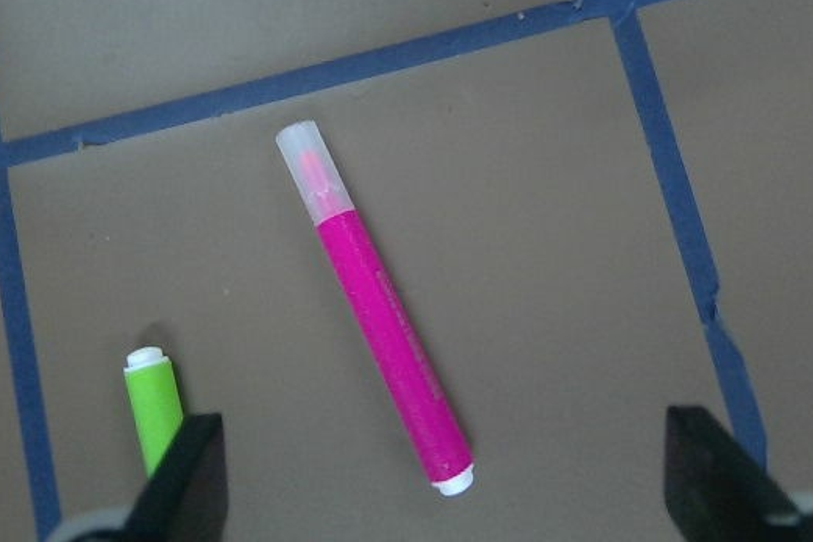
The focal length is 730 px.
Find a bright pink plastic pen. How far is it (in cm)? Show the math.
Pixel: (417, 392)
Opposite edges: (296, 123), (461, 491)
Apparent size = √((461 − 296)² + (491 − 123)²) = 403 px
Real size ≈ 13.5 cm
Distance = focal length × real size ÷ apparent size = 730 × 13.5 ÷ 403 = 24.5 cm
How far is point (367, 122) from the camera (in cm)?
26.2
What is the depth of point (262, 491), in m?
0.248
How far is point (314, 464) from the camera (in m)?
0.248
